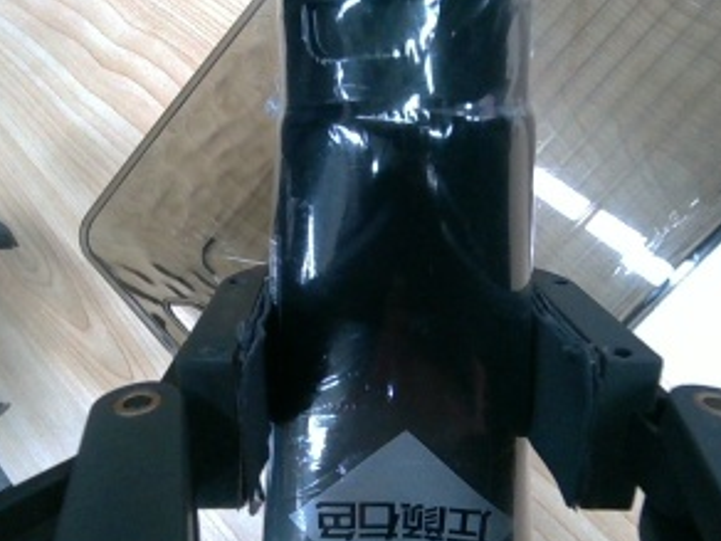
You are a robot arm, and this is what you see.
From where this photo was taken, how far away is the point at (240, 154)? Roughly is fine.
23cm
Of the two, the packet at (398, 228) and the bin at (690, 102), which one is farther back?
the bin
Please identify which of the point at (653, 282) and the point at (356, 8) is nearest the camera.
the point at (356, 8)
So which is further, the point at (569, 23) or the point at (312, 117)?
the point at (569, 23)
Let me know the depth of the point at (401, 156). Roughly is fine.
8cm
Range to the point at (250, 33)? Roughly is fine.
19cm
